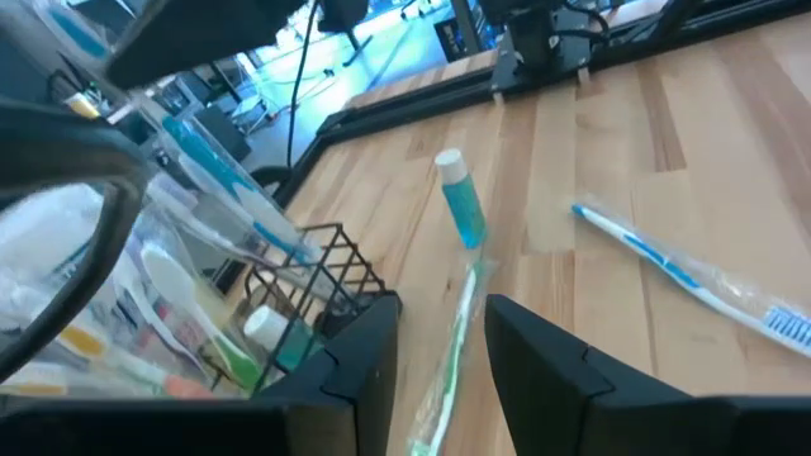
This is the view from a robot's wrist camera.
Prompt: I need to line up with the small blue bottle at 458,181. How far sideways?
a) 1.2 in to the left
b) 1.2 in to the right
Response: b)

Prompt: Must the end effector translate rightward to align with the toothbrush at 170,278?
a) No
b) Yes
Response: a)

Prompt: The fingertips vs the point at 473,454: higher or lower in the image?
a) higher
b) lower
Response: a)

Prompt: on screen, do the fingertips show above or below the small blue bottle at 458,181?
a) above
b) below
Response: b)

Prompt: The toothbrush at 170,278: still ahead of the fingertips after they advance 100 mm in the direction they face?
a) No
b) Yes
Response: a)

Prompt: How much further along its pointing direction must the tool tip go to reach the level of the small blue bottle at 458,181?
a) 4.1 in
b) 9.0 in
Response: b)

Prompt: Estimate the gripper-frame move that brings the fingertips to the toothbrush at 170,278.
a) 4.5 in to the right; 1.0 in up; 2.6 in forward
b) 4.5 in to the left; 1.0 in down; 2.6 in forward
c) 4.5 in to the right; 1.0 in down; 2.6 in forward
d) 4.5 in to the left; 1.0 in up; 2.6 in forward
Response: b)

